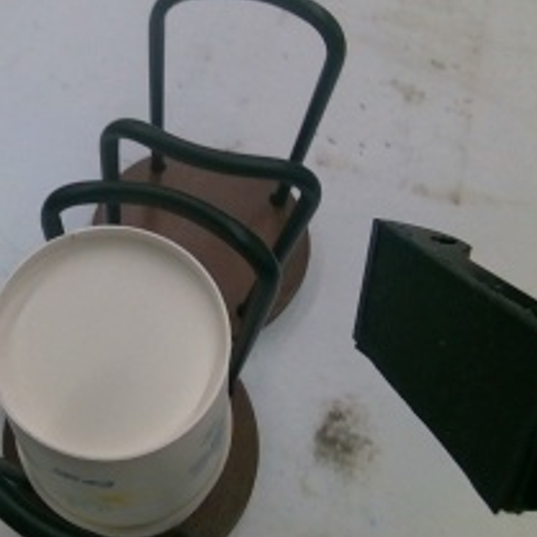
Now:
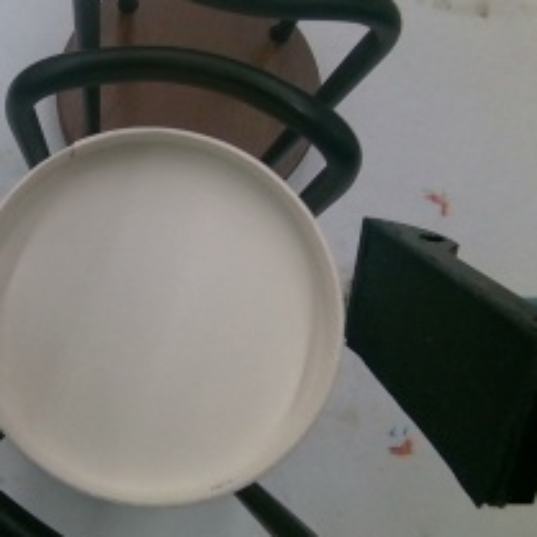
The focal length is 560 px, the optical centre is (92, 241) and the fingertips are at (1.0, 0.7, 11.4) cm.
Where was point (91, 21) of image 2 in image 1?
[111, 169]
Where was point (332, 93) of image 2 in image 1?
[287, 239]
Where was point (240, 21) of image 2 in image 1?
[245, 187]
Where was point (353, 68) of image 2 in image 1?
[294, 220]
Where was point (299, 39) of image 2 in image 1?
[295, 206]
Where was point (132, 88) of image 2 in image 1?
[155, 219]
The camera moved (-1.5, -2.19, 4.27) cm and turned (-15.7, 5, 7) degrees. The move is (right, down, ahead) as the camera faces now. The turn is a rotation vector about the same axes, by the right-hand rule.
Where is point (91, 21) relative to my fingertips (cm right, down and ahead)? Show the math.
In image 1: (111, 169)
Lens distortion: small
Without the rotation = (111, 169) rotated by (15.7, -5, -7) degrees = (42, 4)
Shift in x = 42 − 91 = -49 px
Pixels from centre = 42 − 92 = -50 px
Depth = (focal length × move right − pixels from centre × move ahead) ÷ shift = (560 × (-1.5) − (-50) × 4.27) ÷ (-49) = (-840 − (-213.5)) ÷ (-49) = -626.5 ÷ (-49) = 12.8 cm
Right of the camera = (x − centre x) × depth ÷ focal length = (91 − 92) × 12.8 ÷ 560 = 0.0 cm
Down from the camera = (y − centre y) × depth ÷ focal length = (21 − 241) × 12.8 ÷ 560 = -5.0 cm
From the fingertips = (right, down, depth) − fingertips = (0.0, -5.0, 12.8) − (1.0, 0.7, 11.4) = (-1.0, -5.7, 1.4) cm
Would the fingertips close on that exact spot? no
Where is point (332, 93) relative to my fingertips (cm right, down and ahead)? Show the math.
In image 1: (287, 239)
Lens distortion: small
Without the rotation = (287, 239) rotated by (15.7, -5, -7) degrees = (230, 62)
Shift in x = 230 − 332 = -102 px
Pixels from centre = 230 − 92 = 138 px
Depth = (focal length × move right − pixels from centre × move ahead) ÷ shift = (560 × (-1.5) − 138 × 4.27) ÷ (-102) = (-840 − 589.26) ÷ (-102) = -1429.26 ÷ (-102) = 14.0 cm
Right of the camera = (x − centre x) × depth ÷ focal length = (332 − 92) × 14.0 ÷ 560 = 6.0 cm
Down from the camera = (y − centre y) × depth ÷ focal length = (93 − 241) × 14.0 ÷ 560 = -3.7 cm
From the fingertips = (right, down, depth) − fingertips = (6.0, -3.7, 14.0) − (1.0, 0.7, 11.4) = (5.0, -4.4, 2.6) cm
Would the fingertips close on that exact spot? no
